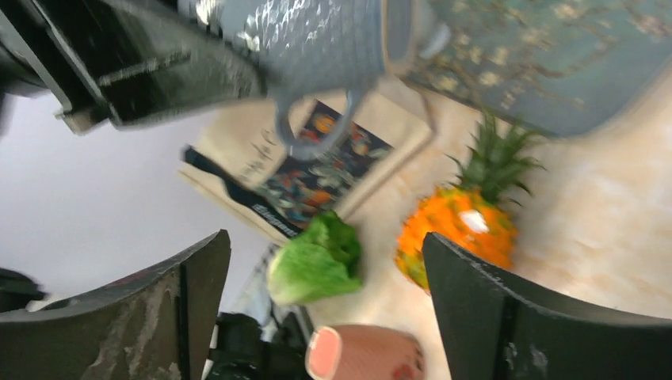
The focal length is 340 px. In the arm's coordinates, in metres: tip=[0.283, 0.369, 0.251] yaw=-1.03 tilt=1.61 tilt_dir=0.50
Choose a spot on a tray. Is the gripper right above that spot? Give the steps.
Tray: pixel (570, 63)
Spot straight below the gripper: (563, 357)
Offset right in the picture ≈ 0.133 m
Offset up in the picture ≈ 0.257 m
Picture right, in the arm's axes = (cos(yaw), sin(yaw)) = (cos(-1.03), sin(-1.03)) = (0.515, -0.857)
Picture up, in the arm's axes = (-sin(yaw), cos(yaw)) = (0.857, 0.515)
Move = offset right × picture right + offset up × picture up = 0.133 × (0.515, -0.857) + 0.257 × (0.857, 0.515) = (0.289, 0.018) m
Goal = tip + move = (0.283, 0.369) + (0.289, 0.018) = (0.572, 0.387) m
Length of the move = √(0.289² + 0.018²) = 0.290 m
Lined up (within 0.02 m)? 0.290 ≥ 0.02, so no
